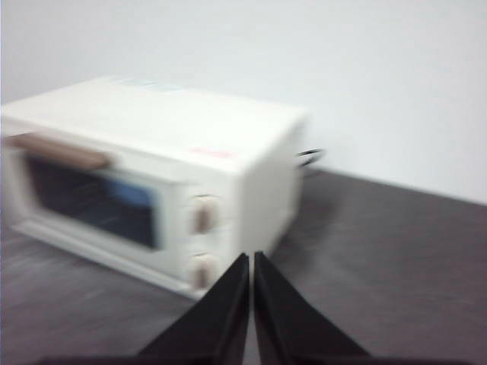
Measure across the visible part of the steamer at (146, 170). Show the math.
True size ≈ 27.6 cm
Opposite edges: (129, 274), (161, 86)
Size in the image = sqrt((161 - 129)^2 + (274 - 86)^2) = 191 px
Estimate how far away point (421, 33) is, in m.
0.578
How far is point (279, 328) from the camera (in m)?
0.075
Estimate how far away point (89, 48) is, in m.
0.866
